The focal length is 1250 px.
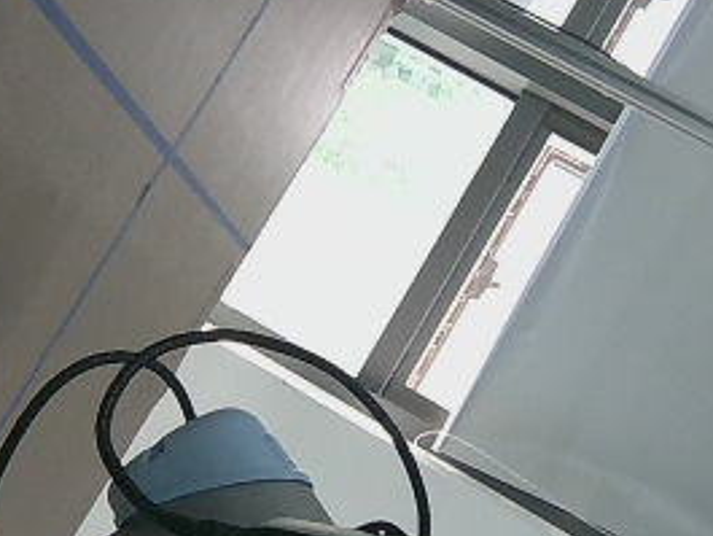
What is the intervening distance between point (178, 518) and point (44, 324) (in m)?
0.590

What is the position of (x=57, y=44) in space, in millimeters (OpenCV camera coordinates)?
(-187, -140, 793)

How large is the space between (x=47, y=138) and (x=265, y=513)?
42.6 centimetres

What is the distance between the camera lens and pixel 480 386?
2782mm

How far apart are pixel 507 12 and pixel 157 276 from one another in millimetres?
556

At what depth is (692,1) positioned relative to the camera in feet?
9.681

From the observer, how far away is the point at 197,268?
128.9cm

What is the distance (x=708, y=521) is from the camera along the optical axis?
2672 millimetres

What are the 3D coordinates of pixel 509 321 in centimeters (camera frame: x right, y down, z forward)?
(34.5, 12.1, 279.7)

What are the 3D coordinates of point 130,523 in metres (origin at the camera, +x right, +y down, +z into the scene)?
(-0.097, 0.110, 0.534)

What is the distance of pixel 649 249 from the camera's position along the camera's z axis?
278.3cm

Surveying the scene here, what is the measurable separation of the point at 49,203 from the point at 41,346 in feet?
0.544

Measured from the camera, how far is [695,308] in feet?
9.022

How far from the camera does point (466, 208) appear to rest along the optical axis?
3.015m

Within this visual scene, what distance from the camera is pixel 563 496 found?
8.919 ft

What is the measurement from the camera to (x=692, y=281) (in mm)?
2760

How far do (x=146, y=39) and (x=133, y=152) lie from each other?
0.113 m
